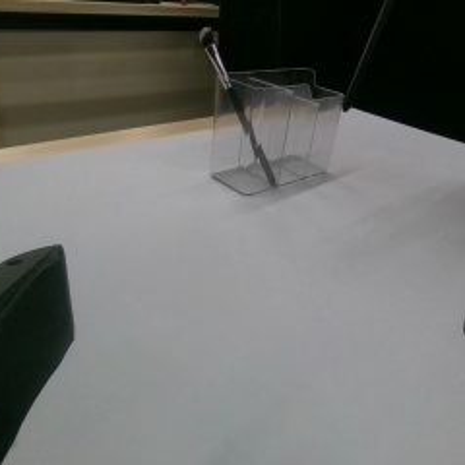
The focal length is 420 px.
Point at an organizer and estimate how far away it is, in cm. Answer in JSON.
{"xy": [291, 107], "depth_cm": 37.9}
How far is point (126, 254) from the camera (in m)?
0.30
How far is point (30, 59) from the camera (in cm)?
134.9
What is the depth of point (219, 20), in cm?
140.0
